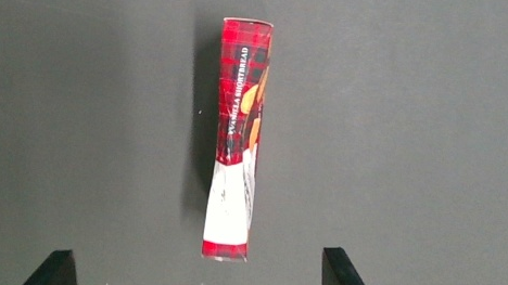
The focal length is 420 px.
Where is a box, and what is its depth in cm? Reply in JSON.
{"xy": [237, 139], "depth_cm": 35.3}
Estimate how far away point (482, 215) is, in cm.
46.3
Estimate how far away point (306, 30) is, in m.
0.44
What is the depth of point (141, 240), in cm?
48.8
